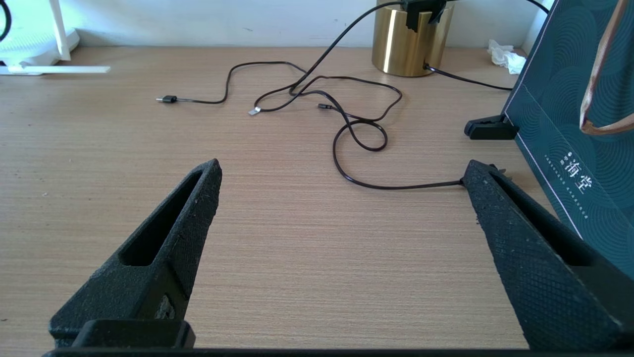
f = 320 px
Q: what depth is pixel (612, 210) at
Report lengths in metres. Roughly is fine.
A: That's 0.28 m.
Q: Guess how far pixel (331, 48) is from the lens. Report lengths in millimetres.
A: 592 mm or so.
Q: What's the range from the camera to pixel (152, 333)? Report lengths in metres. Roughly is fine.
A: I'd estimate 0.06 m.
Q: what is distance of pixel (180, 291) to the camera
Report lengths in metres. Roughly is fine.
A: 0.08 m, roughly.
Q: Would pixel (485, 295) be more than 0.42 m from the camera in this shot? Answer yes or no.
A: no
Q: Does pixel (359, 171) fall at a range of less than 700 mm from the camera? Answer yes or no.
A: yes
